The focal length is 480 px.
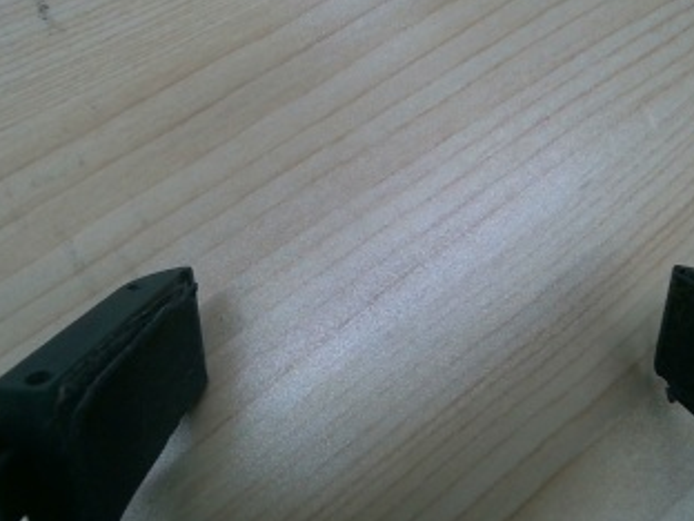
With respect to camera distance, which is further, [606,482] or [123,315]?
[606,482]

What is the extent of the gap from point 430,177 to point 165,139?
0.211ft

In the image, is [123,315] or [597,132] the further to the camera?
[597,132]

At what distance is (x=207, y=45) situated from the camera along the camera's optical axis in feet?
0.419

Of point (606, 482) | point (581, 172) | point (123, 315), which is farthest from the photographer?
point (581, 172)

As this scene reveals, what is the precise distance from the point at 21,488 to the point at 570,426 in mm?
90

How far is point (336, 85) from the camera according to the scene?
0.401 feet

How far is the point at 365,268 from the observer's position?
0.350ft

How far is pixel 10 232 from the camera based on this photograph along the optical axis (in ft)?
0.370

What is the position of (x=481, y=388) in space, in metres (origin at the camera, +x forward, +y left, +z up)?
(0.097, -0.028, -0.026)

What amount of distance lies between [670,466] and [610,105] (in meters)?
0.084

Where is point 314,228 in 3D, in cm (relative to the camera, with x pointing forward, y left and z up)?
(11.0, 0.7, 0.7)

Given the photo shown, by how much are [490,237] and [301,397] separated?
54mm

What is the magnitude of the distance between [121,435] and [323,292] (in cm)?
4.9

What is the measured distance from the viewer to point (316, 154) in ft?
0.381

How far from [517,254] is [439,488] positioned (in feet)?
0.169

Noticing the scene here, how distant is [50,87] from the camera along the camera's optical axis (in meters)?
0.125

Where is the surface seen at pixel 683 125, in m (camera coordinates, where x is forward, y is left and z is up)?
(0.115, -0.085, 0.034)

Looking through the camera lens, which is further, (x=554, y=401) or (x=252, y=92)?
(x=252, y=92)

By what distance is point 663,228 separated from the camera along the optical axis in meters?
0.107

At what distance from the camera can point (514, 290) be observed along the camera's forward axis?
0.340ft

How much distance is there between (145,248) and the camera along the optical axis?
11.0cm

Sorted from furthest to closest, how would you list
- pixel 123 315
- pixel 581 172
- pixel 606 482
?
pixel 581 172, pixel 606 482, pixel 123 315
